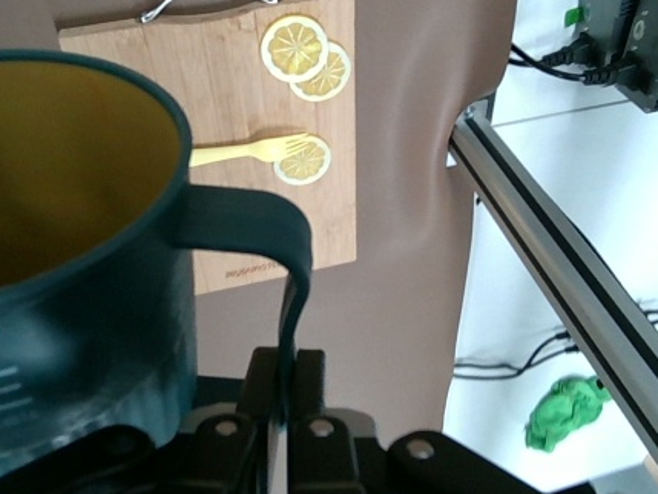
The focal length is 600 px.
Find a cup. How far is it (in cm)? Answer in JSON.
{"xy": [19, 218], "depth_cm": 16.3}
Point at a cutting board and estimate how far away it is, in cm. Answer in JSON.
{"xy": [203, 57], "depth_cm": 49.4}
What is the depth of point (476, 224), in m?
0.754
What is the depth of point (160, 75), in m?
0.495
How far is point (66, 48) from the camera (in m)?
0.461
